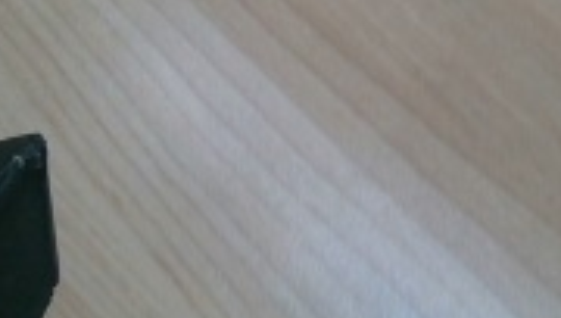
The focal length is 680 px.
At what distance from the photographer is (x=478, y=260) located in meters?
0.166

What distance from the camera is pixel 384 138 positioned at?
18.2cm

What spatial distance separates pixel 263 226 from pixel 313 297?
22 mm

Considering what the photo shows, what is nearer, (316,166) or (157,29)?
(316,166)

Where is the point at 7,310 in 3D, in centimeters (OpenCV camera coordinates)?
(-3.1, 1.7, 7.8)

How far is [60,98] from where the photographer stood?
0.194m

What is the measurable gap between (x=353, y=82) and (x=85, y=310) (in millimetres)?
92

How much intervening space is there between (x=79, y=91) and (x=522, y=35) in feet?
0.423

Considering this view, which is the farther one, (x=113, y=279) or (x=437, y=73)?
(x=437, y=73)

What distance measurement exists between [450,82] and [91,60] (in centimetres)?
10.4

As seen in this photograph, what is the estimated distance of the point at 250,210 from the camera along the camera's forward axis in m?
0.175

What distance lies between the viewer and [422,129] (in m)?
0.183

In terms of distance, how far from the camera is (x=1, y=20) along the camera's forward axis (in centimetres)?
20.7

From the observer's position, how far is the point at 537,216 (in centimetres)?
17.0

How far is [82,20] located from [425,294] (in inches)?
5.03

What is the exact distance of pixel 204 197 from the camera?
0.583 ft

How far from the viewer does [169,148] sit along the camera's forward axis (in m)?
0.185

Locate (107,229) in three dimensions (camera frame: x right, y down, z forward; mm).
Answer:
(-44, 18, 175)

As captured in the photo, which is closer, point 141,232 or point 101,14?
point 141,232

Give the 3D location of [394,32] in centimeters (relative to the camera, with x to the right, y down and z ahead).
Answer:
(3.4, -3.7, 19.7)
